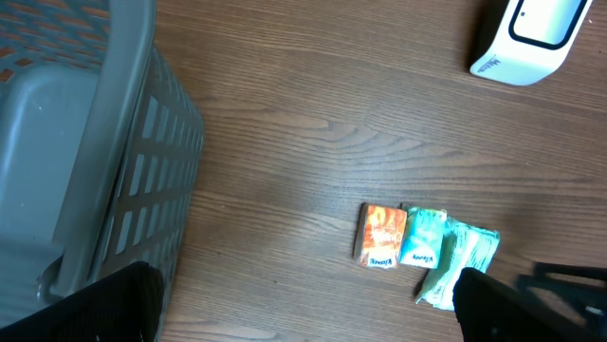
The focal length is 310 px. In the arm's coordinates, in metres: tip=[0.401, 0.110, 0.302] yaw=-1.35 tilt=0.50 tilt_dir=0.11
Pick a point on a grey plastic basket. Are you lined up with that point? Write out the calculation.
Grey plastic basket: pixel (101, 122)
Spot straight below the gripper: (289, 207)
Error right in the picture ~ -0.075 m
Error up in the picture ~ 0.053 m
Picture right, in the arm's axes = (cos(yaw), sin(yaw)) = (cos(-1.35), sin(-1.35)) = (0.219, -0.976)
Picture up, in the arm's axes = (-sin(yaw), cos(yaw)) = (0.976, 0.219)
Move = error right * picture right + error up * picture up = -0.075 * (0.219, -0.976) + 0.053 * (0.976, 0.219) = (0.035, 0.085) m
New position = tip + move = (0.401, 0.110) + (0.035, 0.085) = (0.436, 0.195) m
Distance to move = sqrt(0.035**2 + 0.085**2) = 0.092 m
Lined up (within 0.02 m)? 0.092 >= 0.02, so no
